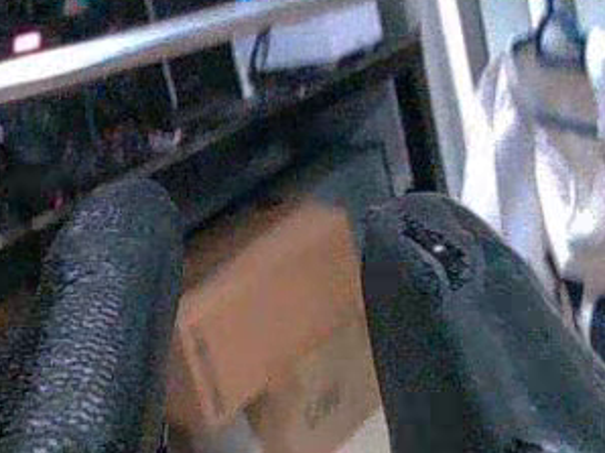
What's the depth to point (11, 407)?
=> About 2.4 in
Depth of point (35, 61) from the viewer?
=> About 20.6 in
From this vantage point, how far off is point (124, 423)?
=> About 2.5 in
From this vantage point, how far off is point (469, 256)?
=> About 3.1 in
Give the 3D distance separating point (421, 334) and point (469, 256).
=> About 0.3 in
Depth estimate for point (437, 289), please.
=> About 3.0 in
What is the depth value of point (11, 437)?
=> About 2.3 in
